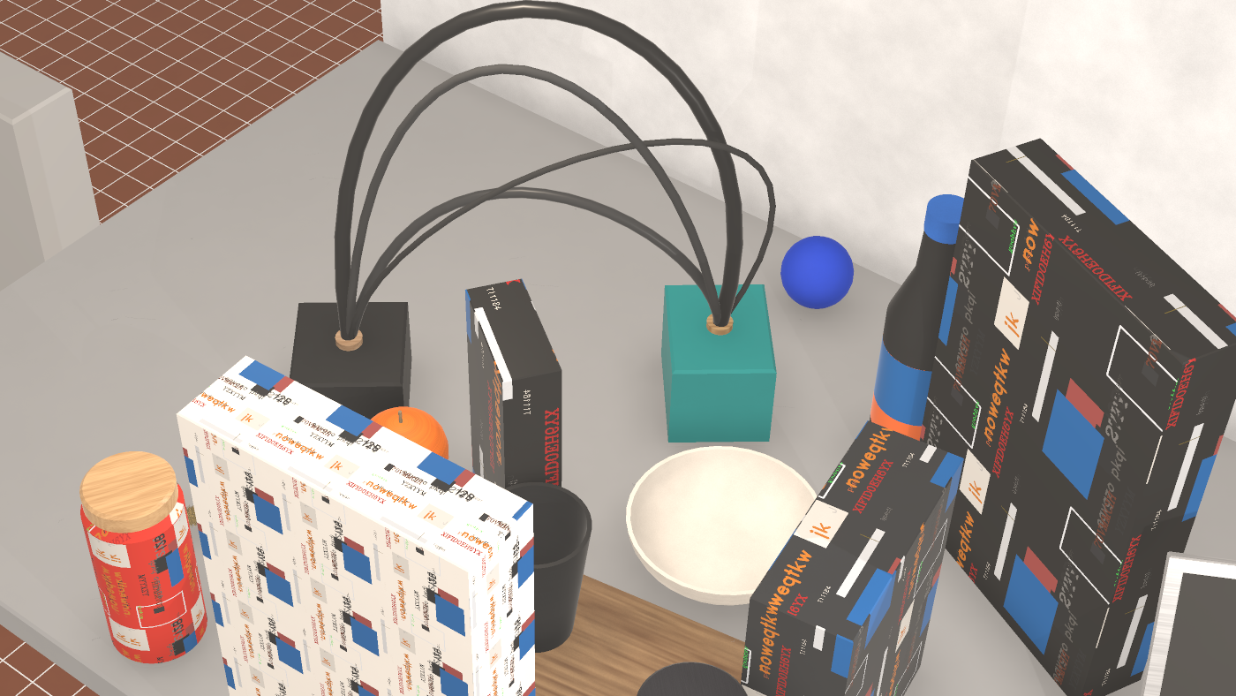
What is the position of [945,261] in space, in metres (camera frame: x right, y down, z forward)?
(0.213, -0.056, 1.251)

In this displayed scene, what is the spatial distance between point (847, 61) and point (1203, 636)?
0.550m

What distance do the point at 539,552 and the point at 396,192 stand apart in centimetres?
44.9

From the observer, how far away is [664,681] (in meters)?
1.075

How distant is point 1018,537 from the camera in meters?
1.239

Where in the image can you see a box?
[512, 388]

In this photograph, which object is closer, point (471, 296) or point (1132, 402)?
point (1132, 402)

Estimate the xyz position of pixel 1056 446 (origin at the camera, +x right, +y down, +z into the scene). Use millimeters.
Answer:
(265, 60, 1166)

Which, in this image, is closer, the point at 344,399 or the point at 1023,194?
the point at 1023,194

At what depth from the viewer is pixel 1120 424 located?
1098 millimetres

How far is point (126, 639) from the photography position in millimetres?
1227

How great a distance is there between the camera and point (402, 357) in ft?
4.510

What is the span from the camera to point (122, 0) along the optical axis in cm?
313.8

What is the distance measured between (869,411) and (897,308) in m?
0.159

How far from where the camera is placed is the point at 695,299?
4.619 ft

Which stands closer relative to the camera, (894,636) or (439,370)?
(894,636)

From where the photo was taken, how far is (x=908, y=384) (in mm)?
1310

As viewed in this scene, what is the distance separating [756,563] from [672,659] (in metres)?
0.099
